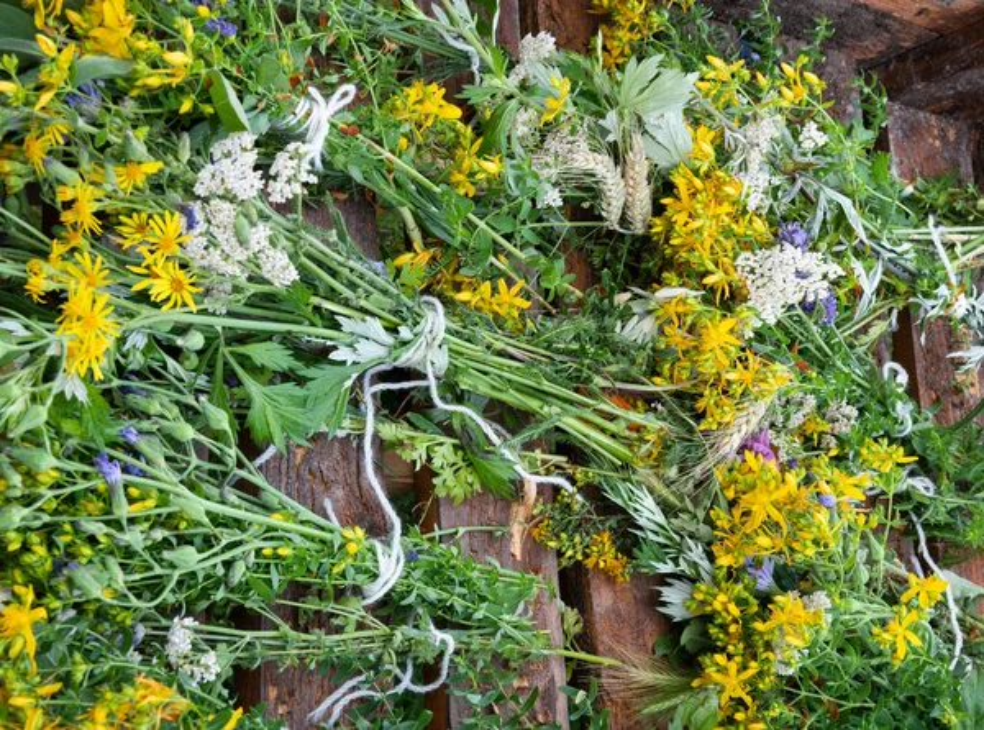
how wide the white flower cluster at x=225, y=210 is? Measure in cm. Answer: About 6.1cm
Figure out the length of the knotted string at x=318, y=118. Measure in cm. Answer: About 4.8cm
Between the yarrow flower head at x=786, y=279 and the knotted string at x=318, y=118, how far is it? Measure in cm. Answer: About 30.5cm
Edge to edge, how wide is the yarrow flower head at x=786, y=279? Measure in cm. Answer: About 6.3cm
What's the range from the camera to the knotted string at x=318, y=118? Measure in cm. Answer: About 84.2cm
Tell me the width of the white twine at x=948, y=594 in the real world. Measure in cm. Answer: About 0.3cm
